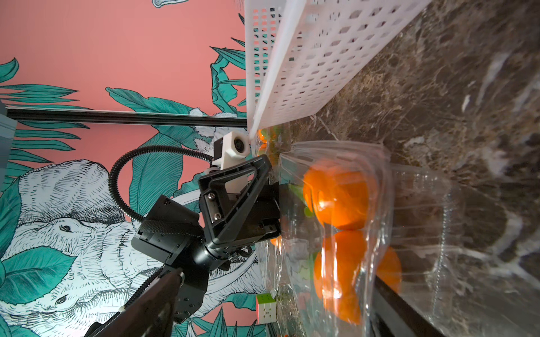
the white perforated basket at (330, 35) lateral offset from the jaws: 4 cm right
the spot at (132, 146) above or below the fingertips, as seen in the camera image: above
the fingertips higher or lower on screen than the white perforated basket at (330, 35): lower
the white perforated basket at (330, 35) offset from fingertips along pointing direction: 8 cm
